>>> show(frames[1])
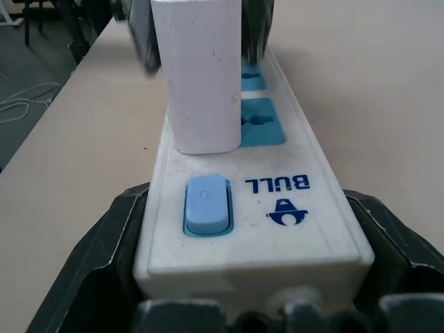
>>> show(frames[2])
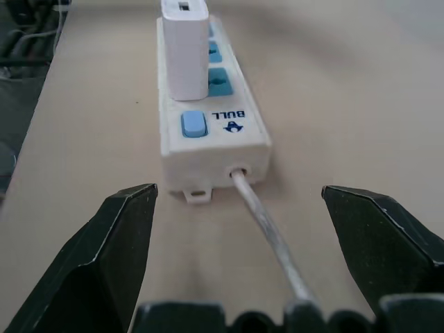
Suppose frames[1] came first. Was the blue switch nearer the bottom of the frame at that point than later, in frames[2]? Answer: Yes.
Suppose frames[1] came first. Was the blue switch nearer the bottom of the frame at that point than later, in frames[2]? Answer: Yes.
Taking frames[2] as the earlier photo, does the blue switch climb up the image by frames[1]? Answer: No.
